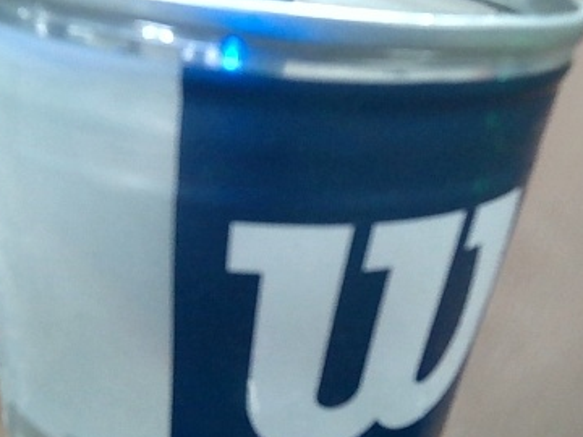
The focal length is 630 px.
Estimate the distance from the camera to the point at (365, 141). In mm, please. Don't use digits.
sixty-four millimetres

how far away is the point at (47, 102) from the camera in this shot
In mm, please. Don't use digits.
sixty-three millimetres

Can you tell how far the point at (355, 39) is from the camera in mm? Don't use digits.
sixty millimetres

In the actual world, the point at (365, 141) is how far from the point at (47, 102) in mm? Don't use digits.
thirty-two millimetres

